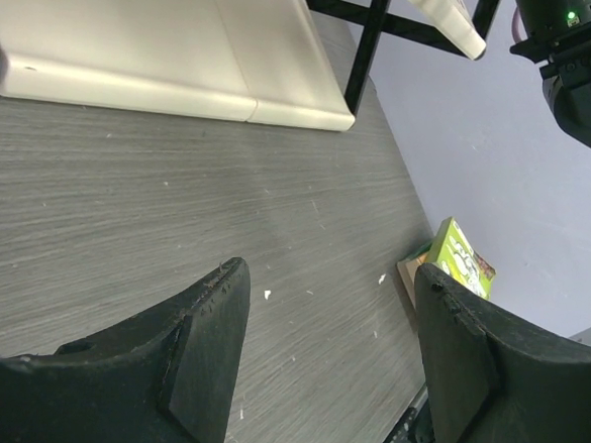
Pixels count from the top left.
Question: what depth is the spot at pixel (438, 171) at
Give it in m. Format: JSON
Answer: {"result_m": 0.815}

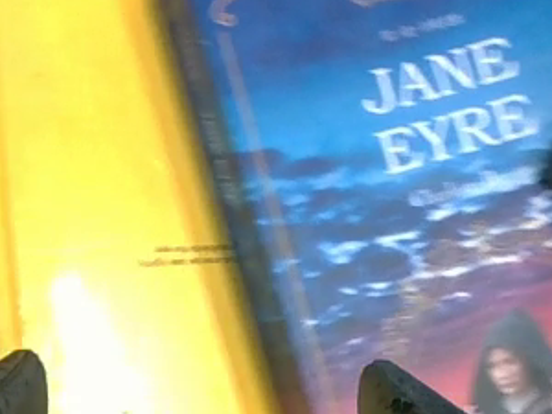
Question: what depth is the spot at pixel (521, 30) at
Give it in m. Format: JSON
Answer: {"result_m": 0.256}

